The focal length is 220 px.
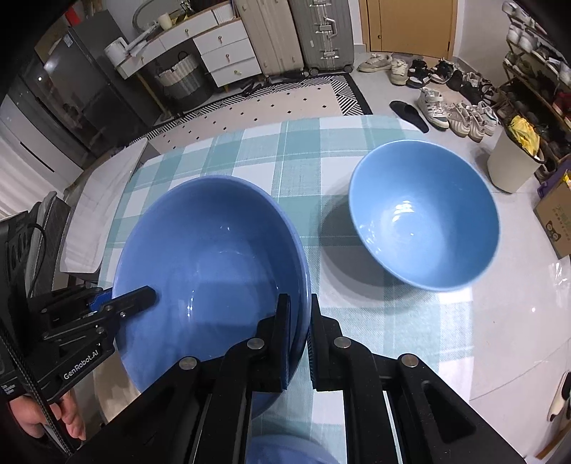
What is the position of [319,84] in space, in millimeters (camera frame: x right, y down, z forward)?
(153, -1042, 1109)

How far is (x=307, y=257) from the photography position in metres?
0.271

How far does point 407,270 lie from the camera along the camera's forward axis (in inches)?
9.30

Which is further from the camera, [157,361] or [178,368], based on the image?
[157,361]

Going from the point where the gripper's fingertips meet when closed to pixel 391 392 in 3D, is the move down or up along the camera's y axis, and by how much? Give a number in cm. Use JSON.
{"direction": "down", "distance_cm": 1.8}

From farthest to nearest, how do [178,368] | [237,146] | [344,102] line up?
[344,102] > [237,146] > [178,368]

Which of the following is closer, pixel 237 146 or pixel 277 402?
pixel 277 402

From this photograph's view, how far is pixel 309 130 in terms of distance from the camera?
350 mm

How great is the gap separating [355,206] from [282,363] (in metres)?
0.157

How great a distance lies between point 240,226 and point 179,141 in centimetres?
142.5

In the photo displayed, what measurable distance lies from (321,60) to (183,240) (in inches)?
60.11

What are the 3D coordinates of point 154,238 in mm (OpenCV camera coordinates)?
(-122, -8, 162)

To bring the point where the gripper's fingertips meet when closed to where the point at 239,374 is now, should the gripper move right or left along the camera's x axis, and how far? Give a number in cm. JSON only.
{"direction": "left", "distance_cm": 1.9}

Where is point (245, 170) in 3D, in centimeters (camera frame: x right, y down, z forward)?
(-8.4, -12.9, 34.4)

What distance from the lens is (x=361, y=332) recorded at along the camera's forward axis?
226 millimetres

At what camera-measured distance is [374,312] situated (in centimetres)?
23.1

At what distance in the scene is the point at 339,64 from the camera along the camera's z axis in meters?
1.071

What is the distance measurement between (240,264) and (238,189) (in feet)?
0.221

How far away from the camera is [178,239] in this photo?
0.571 ft

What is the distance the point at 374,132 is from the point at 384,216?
0.556 ft

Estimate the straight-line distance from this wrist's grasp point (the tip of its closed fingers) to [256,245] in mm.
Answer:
65

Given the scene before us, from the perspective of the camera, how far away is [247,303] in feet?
0.585

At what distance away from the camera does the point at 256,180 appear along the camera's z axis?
33.2cm

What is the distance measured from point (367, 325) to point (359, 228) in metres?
0.118

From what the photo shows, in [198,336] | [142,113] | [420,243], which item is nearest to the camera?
[198,336]

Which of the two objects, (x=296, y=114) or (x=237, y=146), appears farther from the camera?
(x=296, y=114)

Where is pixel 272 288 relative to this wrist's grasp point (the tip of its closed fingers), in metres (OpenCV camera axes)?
(-0.020, -0.004, 0.042)
